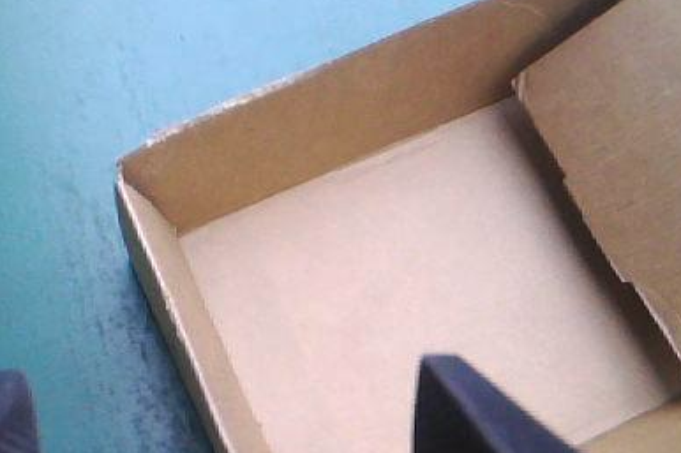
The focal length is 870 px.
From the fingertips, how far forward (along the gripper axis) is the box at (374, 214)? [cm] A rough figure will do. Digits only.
33

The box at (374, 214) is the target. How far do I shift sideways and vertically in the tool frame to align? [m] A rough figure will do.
right 0.09 and down 0.10

